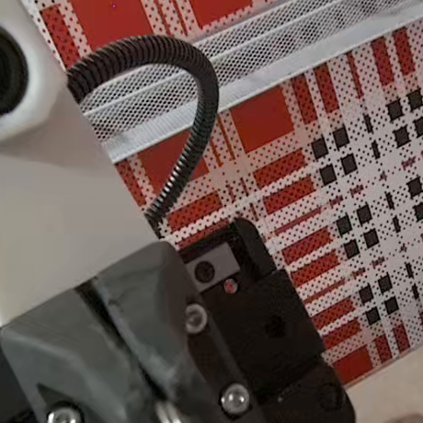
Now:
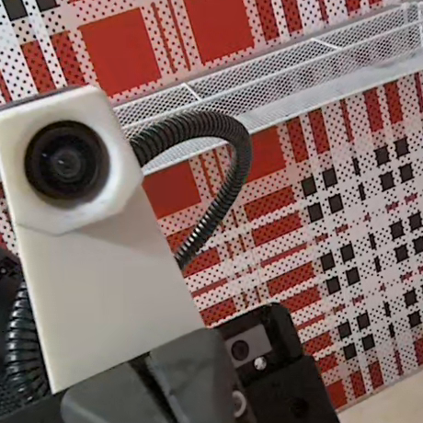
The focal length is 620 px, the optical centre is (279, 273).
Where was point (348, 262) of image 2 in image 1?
[366, 224]
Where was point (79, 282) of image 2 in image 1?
moved
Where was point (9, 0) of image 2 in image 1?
out of view
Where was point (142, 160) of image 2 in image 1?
moved
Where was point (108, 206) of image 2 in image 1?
moved
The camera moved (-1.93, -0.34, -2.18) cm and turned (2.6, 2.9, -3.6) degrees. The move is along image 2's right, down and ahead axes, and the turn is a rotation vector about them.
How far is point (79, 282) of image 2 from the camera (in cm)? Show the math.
Match in image 1: it moved, so can't triangulate
Estimated depth ~ 17.2 cm
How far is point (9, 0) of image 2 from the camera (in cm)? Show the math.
Match in image 1: out of view, so can't triangulate
Estimated depth ~ 62.5 cm
